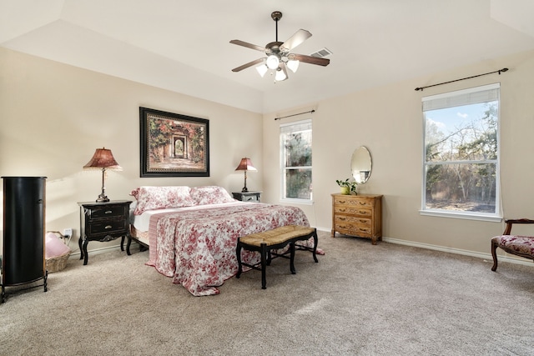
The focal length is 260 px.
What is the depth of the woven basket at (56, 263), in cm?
305.1
